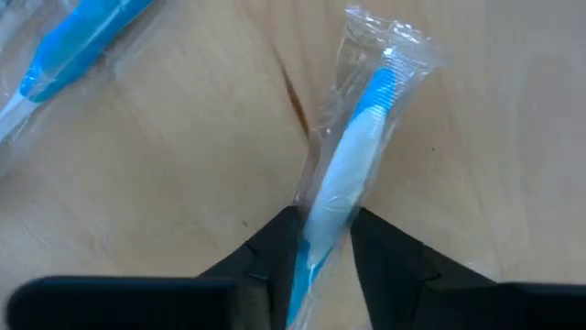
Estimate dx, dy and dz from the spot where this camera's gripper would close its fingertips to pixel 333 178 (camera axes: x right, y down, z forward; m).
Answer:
(0.001, -0.016, -0.023)

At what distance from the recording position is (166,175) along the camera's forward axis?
87 millimetres

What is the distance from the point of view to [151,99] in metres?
0.08

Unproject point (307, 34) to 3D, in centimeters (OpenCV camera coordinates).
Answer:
(0.3, -3.2, 7.0)

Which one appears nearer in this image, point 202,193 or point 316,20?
point 316,20

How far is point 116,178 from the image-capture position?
89mm

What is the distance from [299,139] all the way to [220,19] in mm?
35

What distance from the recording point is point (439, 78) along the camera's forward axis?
7.1cm

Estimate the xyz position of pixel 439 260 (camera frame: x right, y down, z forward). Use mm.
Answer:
(32, 21, 66)

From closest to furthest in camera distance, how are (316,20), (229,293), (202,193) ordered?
(229,293)
(316,20)
(202,193)

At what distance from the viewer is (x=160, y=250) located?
99 mm

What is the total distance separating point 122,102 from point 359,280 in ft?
0.29

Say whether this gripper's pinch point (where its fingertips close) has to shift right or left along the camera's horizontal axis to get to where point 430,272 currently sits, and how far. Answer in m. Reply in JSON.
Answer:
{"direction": "right", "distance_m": 0.018}

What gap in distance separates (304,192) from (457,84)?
49 millimetres

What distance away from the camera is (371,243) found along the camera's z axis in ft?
0.27

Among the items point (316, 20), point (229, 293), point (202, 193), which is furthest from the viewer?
point (202, 193)

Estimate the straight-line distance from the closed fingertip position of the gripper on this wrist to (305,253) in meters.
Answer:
0.02

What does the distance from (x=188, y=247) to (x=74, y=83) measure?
5.8cm

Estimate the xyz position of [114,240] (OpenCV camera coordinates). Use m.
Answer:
(-0.061, 0.024, 0.099)

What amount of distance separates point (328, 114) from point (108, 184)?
69 mm

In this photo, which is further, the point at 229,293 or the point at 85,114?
the point at 85,114

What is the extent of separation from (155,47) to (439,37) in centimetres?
6.8

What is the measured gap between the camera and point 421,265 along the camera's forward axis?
64 mm

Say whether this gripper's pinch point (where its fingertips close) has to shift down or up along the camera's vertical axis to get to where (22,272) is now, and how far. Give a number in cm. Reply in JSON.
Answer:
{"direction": "down", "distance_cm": 1.9}

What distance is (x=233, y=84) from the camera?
0.247 feet

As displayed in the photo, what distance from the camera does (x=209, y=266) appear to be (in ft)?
0.33
